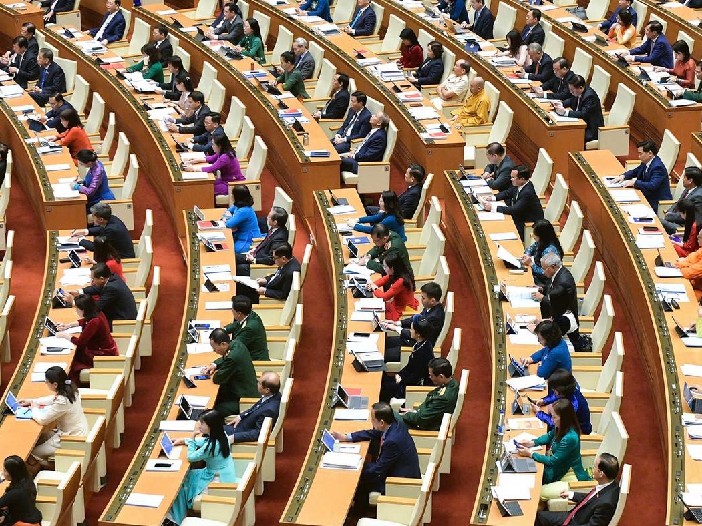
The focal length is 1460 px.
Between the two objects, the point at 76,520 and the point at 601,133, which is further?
the point at 601,133

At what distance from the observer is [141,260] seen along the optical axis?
13902 millimetres

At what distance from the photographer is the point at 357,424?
10.7 meters

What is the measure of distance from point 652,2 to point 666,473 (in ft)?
33.1

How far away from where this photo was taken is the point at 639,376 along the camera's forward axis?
40.8 ft

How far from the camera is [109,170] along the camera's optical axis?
16.4 m

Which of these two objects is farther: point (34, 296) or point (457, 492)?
point (34, 296)

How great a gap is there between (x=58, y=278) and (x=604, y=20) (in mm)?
9137

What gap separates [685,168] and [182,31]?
28.0 ft

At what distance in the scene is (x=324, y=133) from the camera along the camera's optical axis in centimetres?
1625

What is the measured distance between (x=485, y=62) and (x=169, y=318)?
5845 mm

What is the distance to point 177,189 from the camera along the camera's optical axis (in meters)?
15.4

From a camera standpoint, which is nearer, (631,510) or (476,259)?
(631,510)

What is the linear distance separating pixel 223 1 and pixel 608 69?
6077mm

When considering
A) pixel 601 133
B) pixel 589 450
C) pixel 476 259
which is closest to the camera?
pixel 589 450

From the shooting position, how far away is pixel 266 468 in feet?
35.9

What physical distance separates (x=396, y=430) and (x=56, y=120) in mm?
8392

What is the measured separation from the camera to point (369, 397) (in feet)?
36.0

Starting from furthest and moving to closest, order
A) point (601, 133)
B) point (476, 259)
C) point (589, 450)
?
point (601, 133)
point (476, 259)
point (589, 450)

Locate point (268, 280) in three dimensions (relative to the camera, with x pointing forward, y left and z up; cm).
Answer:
(1301, 72, -15)

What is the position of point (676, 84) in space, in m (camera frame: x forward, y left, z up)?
(16.48, -3.71, 2.05)

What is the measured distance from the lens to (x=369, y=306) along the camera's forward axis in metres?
12.4

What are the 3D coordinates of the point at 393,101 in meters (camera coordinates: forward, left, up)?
(16.77, -0.49, 1.85)
